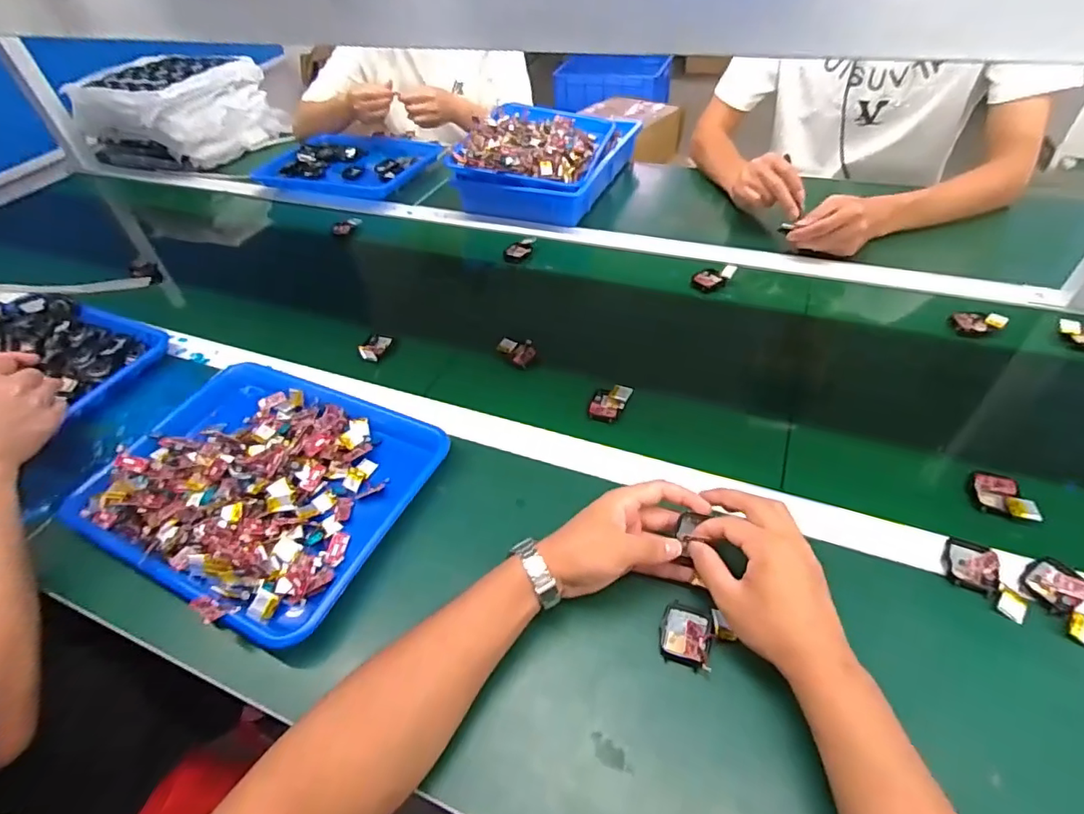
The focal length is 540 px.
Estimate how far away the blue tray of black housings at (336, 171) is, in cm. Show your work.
Edge pixels: (251, 178), (444, 150)
Physical size ~ 40.8 cm
Apparent size = sqrt((444 - 251)**2 + (178 - 150)**2) = 195 px
Distance from the camera = focal length * physical size / apparent size = 540 * 40.8 / 195 = 113.0 cm
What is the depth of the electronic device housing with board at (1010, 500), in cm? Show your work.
Edge pixels: (968, 487), (1038, 507)
Physical size ~ 6.6 cm
Apparent size = sqrt((1038 - 968)**2 + (507 - 487)**2) = 73 px
Distance from the camera = focal length * physical size / apparent size = 540 * 6.6 / 73 = 48.8 cm
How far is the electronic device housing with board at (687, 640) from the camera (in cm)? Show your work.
Edge pixels: (687, 605), (687, 666)
Physical size ~ 4.9 cm
Apparent size = 666 - 605 = 61 px
Distance from the camera = focal length * physical size / apparent size = 540 * 4.9 / 61 = 43.4 cm
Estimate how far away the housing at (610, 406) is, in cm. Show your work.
Edge pixels: (589, 401), (628, 401)
Physical size ~ 4.5 cm
Apparent size = 628 - 589 = 39 px
Distance from the camera = focal length * physical size / apparent size = 540 * 4.5 / 39 = 62.3 cm
